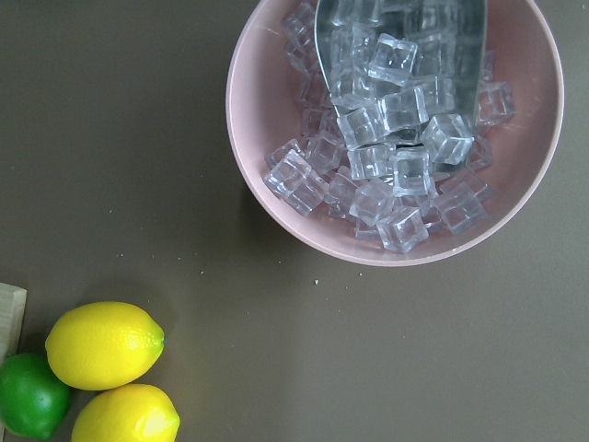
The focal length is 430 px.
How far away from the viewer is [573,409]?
34.0 centimetres

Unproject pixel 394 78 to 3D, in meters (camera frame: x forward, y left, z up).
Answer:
(0.262, -0.061, 0.087)

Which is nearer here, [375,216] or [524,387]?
[375,216]

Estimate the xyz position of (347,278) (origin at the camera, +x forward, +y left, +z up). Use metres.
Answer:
(0.356, -0.043, -0.049)

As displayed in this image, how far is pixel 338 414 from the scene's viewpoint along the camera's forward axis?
358mm

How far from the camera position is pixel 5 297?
369mm

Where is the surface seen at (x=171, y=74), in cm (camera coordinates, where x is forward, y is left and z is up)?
(36.9, 10.7, 12.6)

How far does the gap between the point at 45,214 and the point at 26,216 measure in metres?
0.02

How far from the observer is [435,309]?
1.147ft

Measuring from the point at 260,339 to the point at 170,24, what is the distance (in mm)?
283

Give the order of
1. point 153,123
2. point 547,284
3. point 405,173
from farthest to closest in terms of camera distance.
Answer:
point 153,123 > point 547,284 > point 405,173

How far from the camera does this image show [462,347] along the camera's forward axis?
13.70 inches

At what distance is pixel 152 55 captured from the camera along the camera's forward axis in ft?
1.22

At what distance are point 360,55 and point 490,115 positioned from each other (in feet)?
0.33

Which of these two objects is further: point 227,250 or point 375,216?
point 227,250

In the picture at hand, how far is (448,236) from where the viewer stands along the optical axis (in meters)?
0.27

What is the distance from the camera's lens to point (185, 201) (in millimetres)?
369

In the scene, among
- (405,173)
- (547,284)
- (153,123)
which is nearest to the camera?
(405,173)

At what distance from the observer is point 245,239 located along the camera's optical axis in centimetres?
36.4

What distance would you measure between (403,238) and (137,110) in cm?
25.4

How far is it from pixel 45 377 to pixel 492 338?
0.37m

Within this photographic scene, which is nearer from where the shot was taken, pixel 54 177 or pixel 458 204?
pixel 458 204

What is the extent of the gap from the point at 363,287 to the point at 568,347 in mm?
169
